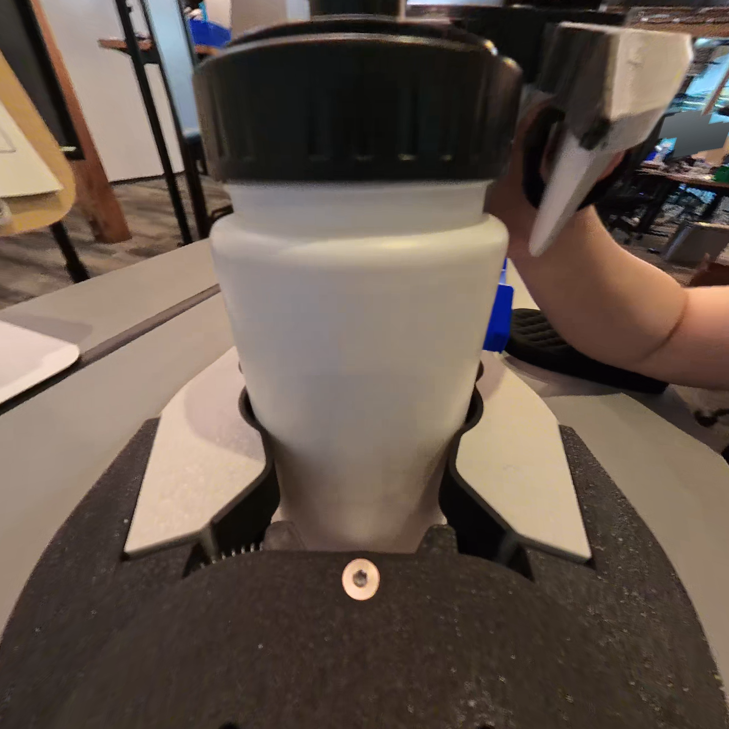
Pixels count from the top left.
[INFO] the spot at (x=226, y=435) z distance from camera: 8 centimeters.
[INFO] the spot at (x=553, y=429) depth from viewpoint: 8 centimeters.
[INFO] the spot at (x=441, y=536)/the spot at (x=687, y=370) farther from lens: The spot at (x=687, y=370).
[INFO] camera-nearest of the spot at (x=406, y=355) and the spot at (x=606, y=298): The spot at (x=406, y=355).
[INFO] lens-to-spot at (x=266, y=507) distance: 7 centimeters.
